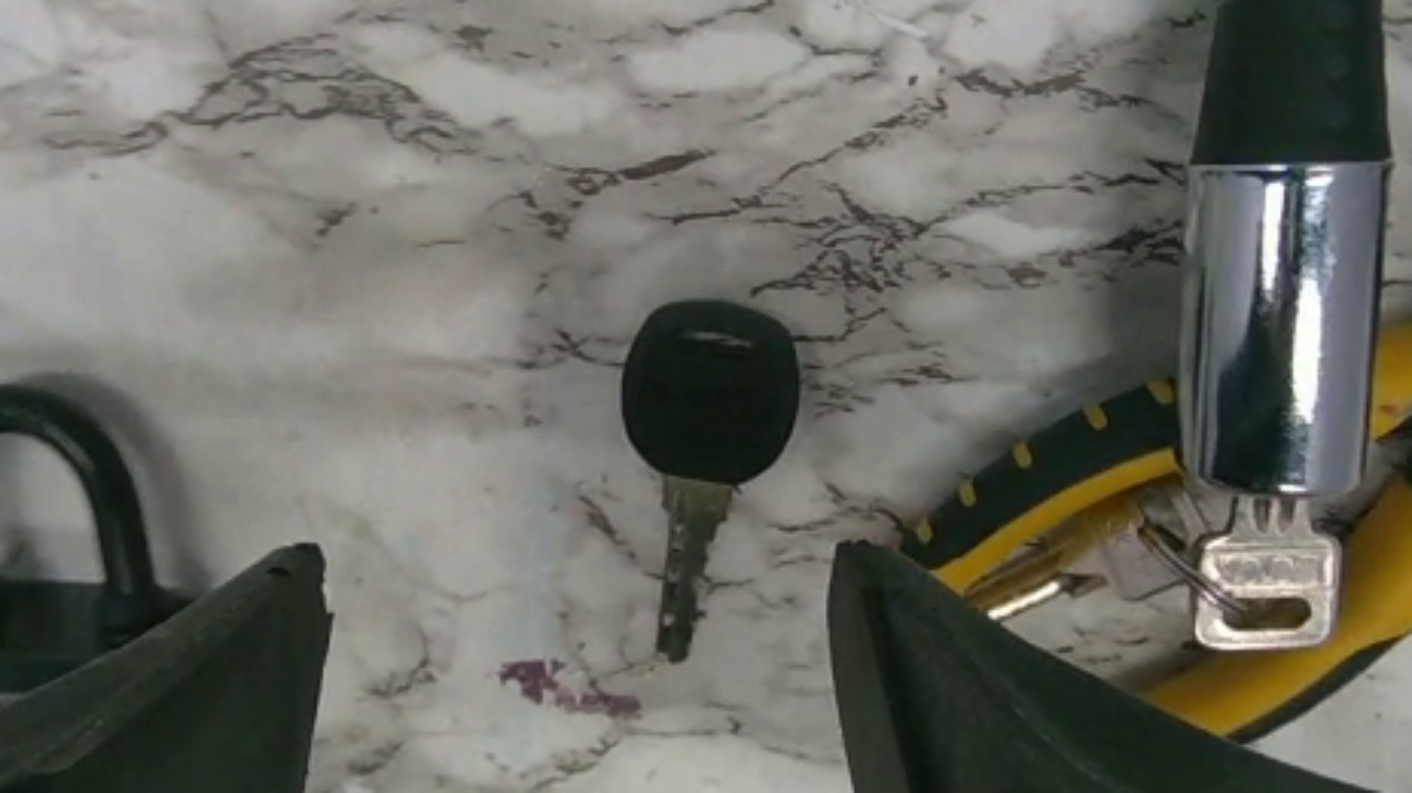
If you guide a person sharing the camera's view toward the key at (1270, 571) by clock directions, with 12 straight ahead, is it closer to 9 o'clock or 3 o'clock?
=> 3 o'clock
For someone facing the lens head-on, which arm, left or right, would have to reach across their body to touch the silver cylinder at (1282, 236)?
=> right
